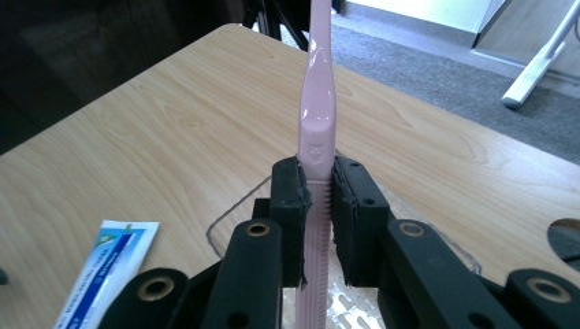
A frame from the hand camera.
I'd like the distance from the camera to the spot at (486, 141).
311 mm
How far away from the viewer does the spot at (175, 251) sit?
275 mm
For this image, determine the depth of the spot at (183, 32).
1288 mm
